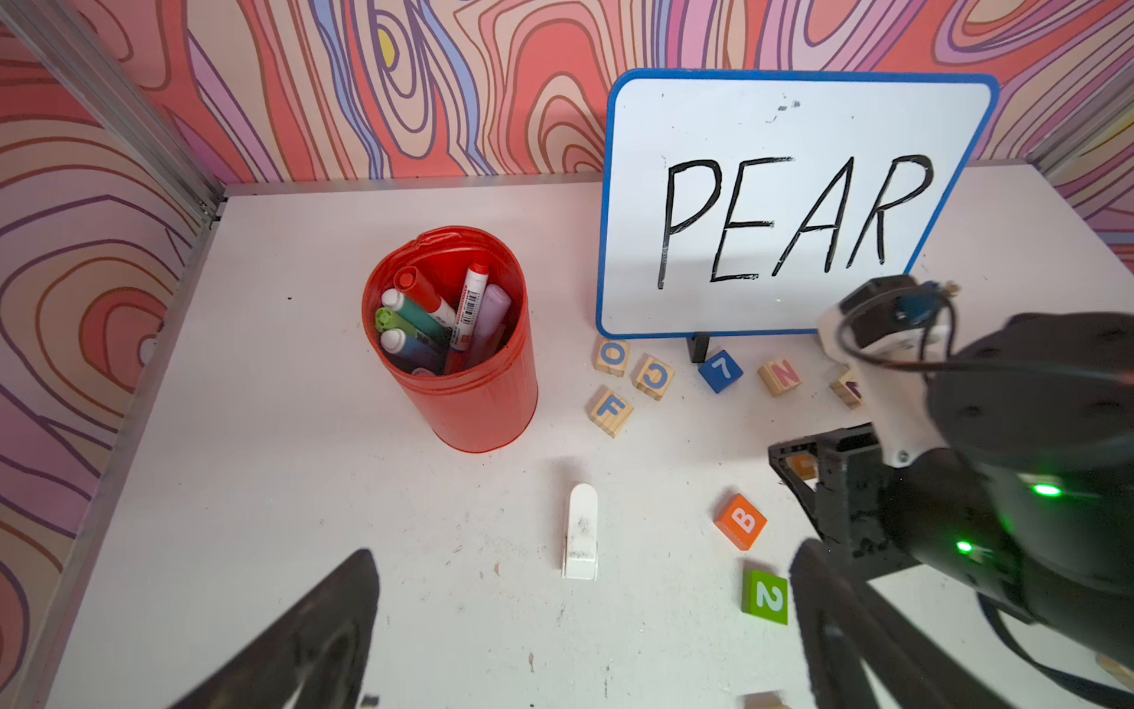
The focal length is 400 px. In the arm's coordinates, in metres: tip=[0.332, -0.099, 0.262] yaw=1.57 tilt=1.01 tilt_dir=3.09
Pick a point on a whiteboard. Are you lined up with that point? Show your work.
Whiteboard: pixel (792, 202)
Going straight down, the gripper lands at: (543, 594)
Gap right in the picture ~ 0.200 m
Gap up in the picture ~ 0.267 m
Picture right, in the arm's axes = (cos(yaw), sin(yaw)) = (cos(1.57), sin(1.57)) = (0.001, 1.000)
Picture up, in the arm's axes = (-sin(yaw), cos(yaw)) = (-1.000, 0.001)
Move = gap right * picture right + gap up * picture up = 0.200 * (0.001, 1.000) + 0.267 * (-1.000, 0.001) = (-0.267, 0.200) m
Target = tip + move = (0.332, -0.099) + (-0.267, 0.200) = (0.065, 0.101) m
Length of the move = sqrt((-0.267)**2 + 0.200**2) = 0.334 m
Lined up (within 0.02 m)? 0.334 >= 0.02, so no
